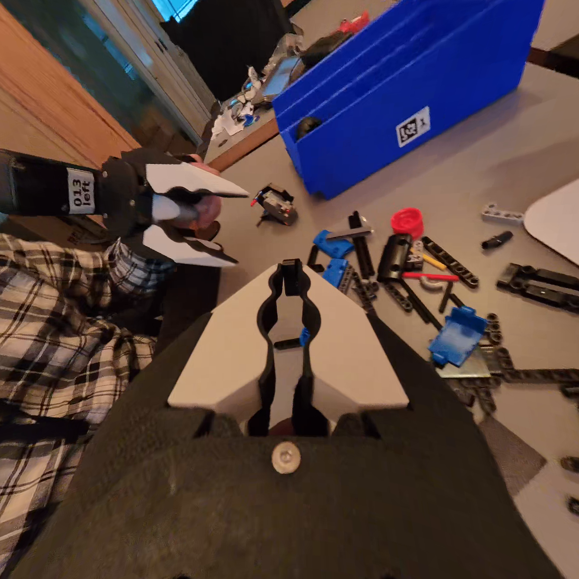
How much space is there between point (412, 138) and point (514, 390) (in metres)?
0.311

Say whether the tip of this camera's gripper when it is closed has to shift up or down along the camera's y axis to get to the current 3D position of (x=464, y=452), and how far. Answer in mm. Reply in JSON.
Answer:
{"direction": "down", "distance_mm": 51}

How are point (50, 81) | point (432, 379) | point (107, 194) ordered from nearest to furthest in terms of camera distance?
point (432, 379) < point (107, 194) < point (50, 81)

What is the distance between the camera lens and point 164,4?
4509mm

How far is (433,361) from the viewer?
19.4 cm

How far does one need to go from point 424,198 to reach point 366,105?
4.92 inches

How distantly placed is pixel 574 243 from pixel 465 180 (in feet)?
0.395

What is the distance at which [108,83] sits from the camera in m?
3.131

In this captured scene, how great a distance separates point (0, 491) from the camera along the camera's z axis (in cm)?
22.1

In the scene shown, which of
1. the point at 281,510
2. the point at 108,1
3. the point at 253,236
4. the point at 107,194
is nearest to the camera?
the point at 281,510

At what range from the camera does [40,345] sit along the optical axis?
0.289 m

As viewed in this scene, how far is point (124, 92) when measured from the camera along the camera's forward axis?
328.2 centimetres

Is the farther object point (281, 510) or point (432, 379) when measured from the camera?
point (432, 379)

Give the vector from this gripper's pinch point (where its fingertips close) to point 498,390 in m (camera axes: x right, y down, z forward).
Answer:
(0.146, 0.085, 0.017)

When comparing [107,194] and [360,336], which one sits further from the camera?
[107,194]

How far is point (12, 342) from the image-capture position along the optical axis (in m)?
0.272

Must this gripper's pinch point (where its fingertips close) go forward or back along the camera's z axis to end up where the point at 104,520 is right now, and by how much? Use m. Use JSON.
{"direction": "back", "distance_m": 0.111}

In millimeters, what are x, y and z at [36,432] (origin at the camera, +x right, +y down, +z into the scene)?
(-263, 149, 253)

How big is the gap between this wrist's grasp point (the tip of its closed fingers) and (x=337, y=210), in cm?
22.9

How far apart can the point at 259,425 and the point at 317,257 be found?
0.205 meters

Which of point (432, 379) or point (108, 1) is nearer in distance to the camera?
point (432, 379)

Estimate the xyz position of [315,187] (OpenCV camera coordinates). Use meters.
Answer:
(0.036, -0.144, 0.344)

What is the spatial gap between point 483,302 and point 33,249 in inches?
21.39

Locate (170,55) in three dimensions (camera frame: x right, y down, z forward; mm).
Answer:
(-1969, -3876, 4021)

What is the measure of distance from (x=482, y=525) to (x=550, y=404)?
0.585 ft

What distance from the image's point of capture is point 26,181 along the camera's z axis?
178mm

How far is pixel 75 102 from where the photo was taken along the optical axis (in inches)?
20.52
